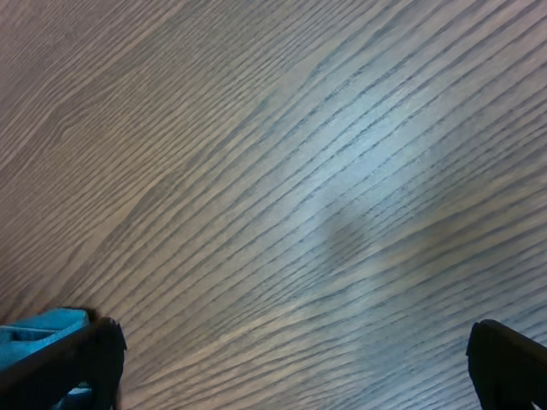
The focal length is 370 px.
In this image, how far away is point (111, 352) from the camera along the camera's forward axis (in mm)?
92

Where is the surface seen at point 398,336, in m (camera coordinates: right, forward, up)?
(0.078, 0.226, -0.082)

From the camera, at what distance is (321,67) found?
23.1 cm

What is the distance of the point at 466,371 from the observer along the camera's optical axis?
21.4 centimetres

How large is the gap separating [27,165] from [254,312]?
0.753 feet

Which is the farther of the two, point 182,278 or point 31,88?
point 31,88

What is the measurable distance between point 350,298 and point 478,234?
8.6 centimetres

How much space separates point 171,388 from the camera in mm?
286

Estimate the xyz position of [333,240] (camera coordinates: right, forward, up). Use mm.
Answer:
(39, 236, -23)

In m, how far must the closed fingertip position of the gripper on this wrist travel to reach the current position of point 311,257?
0.148

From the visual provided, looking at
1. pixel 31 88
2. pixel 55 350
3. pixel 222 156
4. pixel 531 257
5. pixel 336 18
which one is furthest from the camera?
pixel 31 88

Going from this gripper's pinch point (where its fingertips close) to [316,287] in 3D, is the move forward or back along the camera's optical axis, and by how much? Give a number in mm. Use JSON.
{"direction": "forward", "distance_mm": 147}

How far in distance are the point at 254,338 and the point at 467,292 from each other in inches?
5.62

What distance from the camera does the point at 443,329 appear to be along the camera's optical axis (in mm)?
217

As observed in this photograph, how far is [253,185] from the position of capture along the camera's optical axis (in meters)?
0.252

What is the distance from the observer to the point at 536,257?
7.78 inches

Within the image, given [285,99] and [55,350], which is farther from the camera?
[285,99]

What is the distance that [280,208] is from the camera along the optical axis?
9.71 inches

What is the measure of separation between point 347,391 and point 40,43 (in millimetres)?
352

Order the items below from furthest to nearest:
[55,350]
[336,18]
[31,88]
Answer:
[31,88]
[336,18]
[55,350]

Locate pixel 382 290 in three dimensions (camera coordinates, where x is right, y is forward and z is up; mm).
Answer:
(68, 228, -54)

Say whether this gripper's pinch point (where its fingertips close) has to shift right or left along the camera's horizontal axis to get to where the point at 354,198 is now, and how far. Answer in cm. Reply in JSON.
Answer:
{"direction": "right", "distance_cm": 4.6}

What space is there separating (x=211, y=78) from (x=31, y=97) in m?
0.166

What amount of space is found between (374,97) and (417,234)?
87mm

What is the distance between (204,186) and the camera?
265 millimetres

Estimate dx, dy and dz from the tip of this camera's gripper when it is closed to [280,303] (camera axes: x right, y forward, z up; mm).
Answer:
(0, 156, -32)

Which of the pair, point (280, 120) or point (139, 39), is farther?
point (139, 39)
